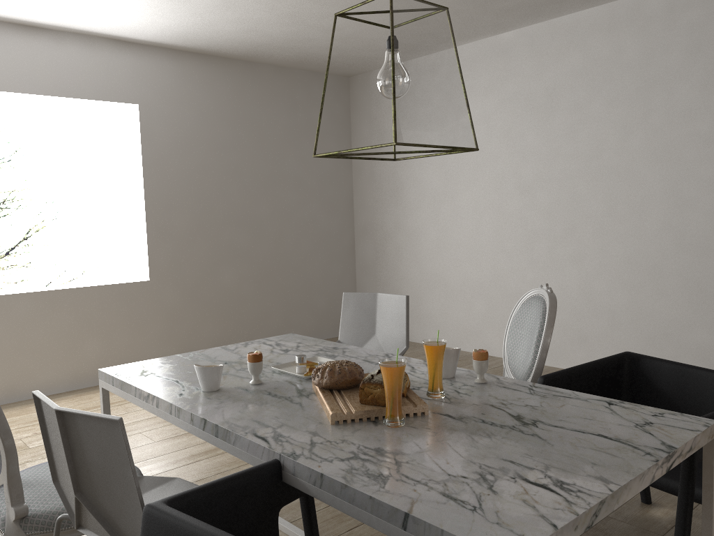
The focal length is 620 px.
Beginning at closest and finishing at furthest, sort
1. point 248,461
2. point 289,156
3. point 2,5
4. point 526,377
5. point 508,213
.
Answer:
point 248,461, point 526,377, point 2,5, point 508,213, point 289,156

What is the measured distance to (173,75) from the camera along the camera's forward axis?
456cm

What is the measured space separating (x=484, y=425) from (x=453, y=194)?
139 inches

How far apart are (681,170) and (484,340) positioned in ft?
6.13

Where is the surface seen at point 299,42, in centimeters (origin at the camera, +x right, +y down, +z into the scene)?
(-42, -164, 449)

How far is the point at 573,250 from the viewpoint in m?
4.17

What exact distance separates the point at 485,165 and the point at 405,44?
331 centimetres

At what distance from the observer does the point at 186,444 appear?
3.08m

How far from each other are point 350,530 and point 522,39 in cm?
351

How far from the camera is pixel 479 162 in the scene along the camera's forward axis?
4.68 m

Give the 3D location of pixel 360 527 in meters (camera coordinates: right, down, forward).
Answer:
(0.01, 0.93, 2.21)

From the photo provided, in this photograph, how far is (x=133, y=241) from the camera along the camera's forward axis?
4831 millimetres

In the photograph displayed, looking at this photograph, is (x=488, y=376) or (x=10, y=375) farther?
(x=10, y=375)

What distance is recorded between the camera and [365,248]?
18.8ft

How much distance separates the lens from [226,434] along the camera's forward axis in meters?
1.57

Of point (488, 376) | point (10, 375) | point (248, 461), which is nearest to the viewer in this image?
point (248, 461)

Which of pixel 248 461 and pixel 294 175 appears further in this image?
pixel 294 175

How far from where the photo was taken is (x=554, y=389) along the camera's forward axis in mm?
1814

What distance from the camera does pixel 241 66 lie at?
4.94m

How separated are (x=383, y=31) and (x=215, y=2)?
1.22 meters

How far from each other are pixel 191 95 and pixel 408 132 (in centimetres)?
365

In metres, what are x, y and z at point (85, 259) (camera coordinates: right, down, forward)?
(-2.02, -0.06, 4.60)

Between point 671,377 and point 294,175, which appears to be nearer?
point 671,377
